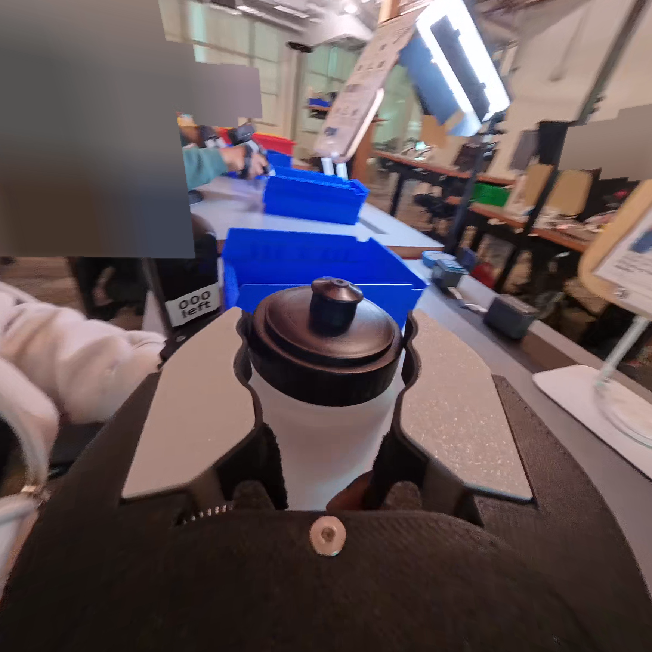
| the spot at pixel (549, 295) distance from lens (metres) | 2.130 |
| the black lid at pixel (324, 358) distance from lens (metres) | 0.108 |
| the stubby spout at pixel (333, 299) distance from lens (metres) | 0.116 |
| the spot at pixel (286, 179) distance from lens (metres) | 0.812 |
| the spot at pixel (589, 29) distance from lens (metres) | 3.744 |
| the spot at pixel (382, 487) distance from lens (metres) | 0.266 |
